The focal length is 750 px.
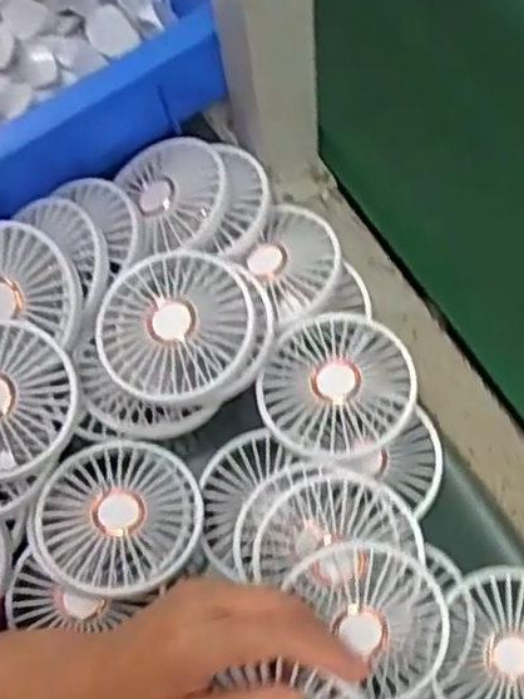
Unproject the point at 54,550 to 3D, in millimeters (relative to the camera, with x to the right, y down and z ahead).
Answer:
(-111, 109, 401)

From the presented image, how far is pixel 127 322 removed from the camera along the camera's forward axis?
1.428ft

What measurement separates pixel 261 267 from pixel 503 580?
8.97 inches

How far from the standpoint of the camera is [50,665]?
1.136ft

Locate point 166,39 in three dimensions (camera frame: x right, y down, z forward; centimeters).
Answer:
(-5.1, -16.7, 46.0)

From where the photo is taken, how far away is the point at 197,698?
1.073 feet

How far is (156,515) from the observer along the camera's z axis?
0.410m

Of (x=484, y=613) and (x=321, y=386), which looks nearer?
(x=484, y=613)

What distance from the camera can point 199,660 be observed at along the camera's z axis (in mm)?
315

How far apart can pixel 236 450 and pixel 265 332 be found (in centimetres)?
6.9

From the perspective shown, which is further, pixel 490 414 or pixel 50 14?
pixel 50 14

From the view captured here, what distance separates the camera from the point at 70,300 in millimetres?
438

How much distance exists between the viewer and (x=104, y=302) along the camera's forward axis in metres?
0.442

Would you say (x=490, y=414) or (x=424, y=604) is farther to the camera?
(x=490, y=414)

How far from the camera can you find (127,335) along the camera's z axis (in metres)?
0.430

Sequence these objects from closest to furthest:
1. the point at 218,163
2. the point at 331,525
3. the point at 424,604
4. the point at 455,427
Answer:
the point at 424,604 → the point at 331,525 → the point at 455,427 → the point at 218,163

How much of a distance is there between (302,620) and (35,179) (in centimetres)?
30.4

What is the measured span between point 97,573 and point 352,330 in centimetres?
19.8

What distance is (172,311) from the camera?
1.400ft

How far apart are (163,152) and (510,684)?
37.9cm

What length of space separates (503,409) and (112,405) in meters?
0.228

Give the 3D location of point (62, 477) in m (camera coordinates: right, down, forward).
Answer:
(-0.111, 0.073, 0.425)

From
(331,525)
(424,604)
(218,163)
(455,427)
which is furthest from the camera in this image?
(218,163)
